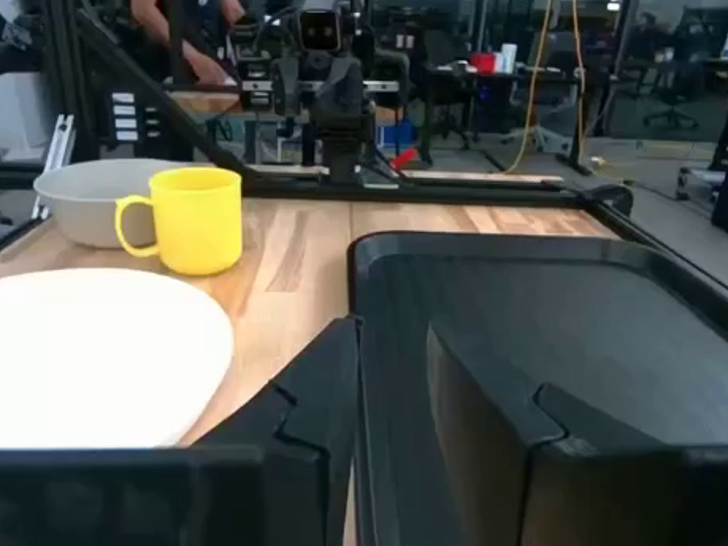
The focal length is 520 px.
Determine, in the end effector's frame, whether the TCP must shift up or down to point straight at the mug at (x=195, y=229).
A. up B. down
B.

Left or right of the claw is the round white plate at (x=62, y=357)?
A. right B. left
B.

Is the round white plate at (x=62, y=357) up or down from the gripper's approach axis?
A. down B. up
A.

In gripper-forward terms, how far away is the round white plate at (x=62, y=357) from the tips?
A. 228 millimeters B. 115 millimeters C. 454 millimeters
A.

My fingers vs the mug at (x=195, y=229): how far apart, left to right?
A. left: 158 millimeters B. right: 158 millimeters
A.

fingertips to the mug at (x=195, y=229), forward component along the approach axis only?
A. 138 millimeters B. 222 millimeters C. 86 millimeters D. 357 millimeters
D.

